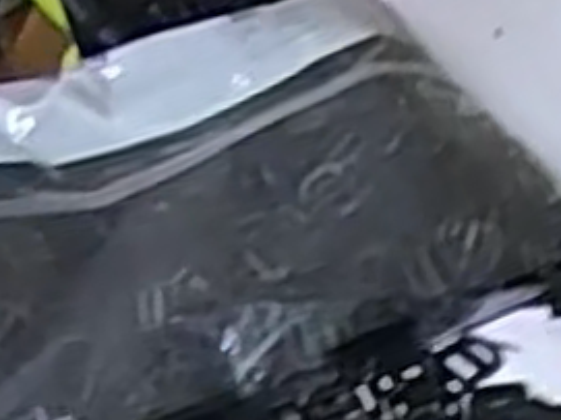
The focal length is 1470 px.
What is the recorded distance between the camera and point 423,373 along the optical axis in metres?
0.700

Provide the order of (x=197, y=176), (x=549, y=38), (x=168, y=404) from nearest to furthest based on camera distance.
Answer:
1. (x=168, y=404)
2. (x=197, y=176)
3. (x=549, y=38)

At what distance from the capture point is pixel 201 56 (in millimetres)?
796

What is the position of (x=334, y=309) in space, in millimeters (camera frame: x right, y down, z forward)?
(25, 46, 686)

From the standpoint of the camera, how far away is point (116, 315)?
698 mm

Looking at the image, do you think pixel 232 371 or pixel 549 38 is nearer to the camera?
pixel 232 371

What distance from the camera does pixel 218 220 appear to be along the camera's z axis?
2.426 feet

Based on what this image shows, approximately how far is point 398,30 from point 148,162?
0.156 m

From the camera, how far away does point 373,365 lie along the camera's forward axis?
0.697m

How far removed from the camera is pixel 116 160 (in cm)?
75.7

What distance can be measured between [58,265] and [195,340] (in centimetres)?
8.9

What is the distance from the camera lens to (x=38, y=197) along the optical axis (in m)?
0.725

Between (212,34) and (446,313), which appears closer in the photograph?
(446,313)

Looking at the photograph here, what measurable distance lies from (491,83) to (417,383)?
26.8 cm

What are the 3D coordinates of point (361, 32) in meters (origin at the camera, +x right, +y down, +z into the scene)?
(0.043, -0.095, 0.798)

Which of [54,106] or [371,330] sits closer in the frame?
[371,330]

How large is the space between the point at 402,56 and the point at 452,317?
0.512ft

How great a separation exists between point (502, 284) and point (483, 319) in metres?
0.022

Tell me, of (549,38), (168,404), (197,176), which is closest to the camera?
(168,404)

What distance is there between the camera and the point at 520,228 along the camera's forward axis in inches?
28.13

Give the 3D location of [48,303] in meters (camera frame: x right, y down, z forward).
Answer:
(-0.111, 0.045, 0.708)

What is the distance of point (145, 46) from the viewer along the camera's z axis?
2.627 feet

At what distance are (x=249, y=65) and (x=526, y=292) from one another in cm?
19.4
